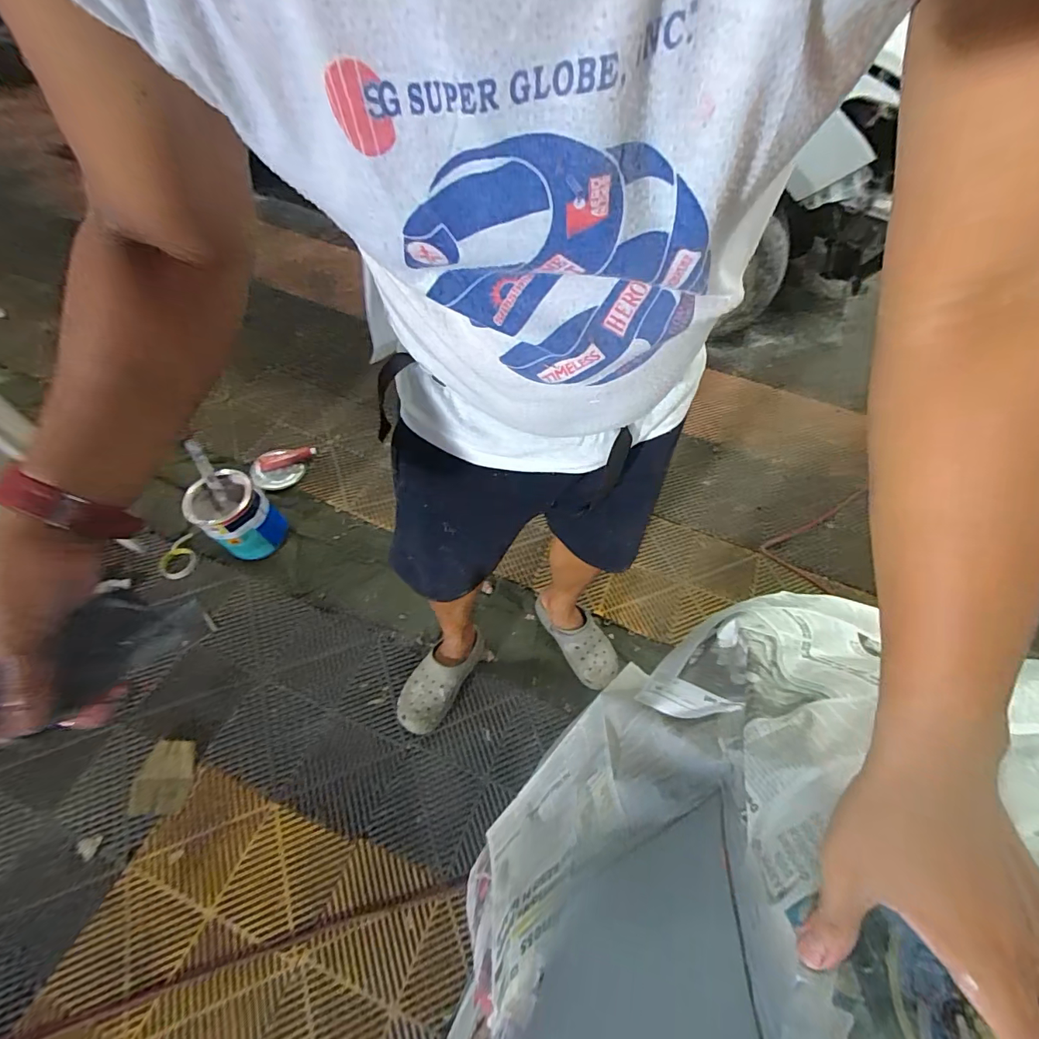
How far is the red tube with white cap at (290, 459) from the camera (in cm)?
151.8
